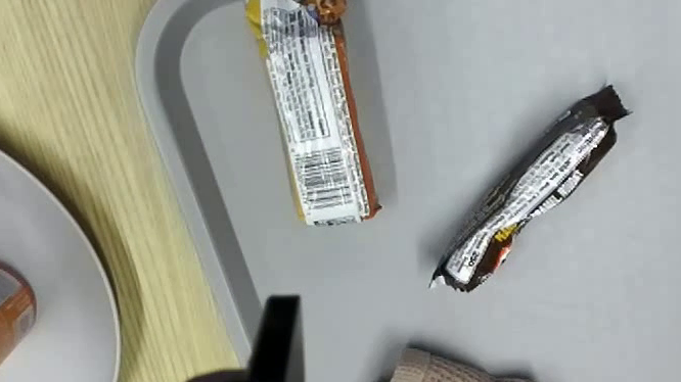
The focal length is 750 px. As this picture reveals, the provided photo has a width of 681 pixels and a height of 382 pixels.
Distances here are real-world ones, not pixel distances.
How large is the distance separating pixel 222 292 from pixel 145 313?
0.060 metres

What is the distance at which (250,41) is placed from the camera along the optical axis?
0.400 meters

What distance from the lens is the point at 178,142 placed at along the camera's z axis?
1.331ft

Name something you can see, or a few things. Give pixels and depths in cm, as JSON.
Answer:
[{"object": "tray", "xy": [434, 134], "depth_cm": 40.8}]

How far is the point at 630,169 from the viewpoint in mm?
407

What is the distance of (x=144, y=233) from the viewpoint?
44.1cm

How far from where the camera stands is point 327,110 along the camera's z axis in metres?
0.379

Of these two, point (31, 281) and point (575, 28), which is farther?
point (31, 281)

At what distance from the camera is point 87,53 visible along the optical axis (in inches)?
16.16

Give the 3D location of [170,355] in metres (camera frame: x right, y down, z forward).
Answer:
(-0.107, 0.104, 0.466)

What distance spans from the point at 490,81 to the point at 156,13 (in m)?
0.175

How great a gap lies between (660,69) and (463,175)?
11.5cm

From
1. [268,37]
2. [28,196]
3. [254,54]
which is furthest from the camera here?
[28,196]

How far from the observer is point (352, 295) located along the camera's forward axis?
0.442 m

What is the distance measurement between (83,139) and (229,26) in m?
0.107

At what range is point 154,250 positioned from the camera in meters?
0.444

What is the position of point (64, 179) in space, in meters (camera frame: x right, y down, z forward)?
(-0.157, -0.006, 0.433)

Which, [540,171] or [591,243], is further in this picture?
[591,243]
